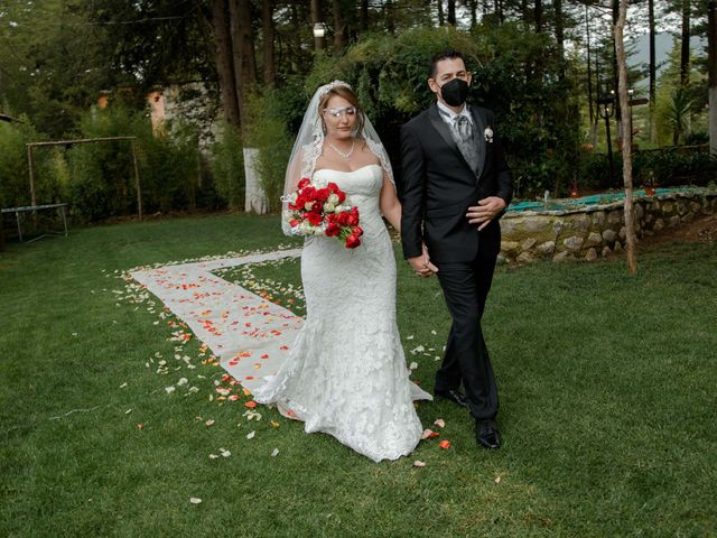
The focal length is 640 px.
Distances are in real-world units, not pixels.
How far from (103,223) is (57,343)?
14.3 m

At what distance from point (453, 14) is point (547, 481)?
751 inches

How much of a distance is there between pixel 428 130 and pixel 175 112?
2540cm

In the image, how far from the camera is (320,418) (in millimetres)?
3400

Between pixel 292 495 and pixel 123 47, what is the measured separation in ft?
61.8

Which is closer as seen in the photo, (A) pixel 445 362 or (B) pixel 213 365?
(A) pixel 445 362

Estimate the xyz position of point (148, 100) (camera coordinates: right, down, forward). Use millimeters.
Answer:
(-7411, -5949, 22469)

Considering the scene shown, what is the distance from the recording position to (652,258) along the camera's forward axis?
717cm

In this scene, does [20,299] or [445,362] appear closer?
[445,362]

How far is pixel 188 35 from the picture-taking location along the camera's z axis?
20109 mm

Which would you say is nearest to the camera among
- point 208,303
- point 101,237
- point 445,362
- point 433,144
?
point 433,144

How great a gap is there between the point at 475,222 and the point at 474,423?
3.61 feet

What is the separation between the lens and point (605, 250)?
7645 millimetres

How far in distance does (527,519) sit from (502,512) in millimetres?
100

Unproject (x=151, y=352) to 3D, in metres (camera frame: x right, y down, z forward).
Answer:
(-1.68, 0.68, 5.17)

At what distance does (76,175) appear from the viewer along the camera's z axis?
63.0 feet

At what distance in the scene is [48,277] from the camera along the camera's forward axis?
31.2 ft

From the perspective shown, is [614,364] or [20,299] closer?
[614,364]

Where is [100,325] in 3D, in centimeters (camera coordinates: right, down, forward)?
(-252, 55, 622)

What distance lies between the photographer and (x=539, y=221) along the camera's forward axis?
7449mm

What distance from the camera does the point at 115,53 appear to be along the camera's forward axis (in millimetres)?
18859

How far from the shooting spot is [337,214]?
310cm

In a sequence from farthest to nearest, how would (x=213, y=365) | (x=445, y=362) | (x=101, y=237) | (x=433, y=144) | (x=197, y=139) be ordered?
(x=197, y=139)
(x=101, y=237)
(x=213, y=365)
(x=445, y=362)
(x=433, y=144)
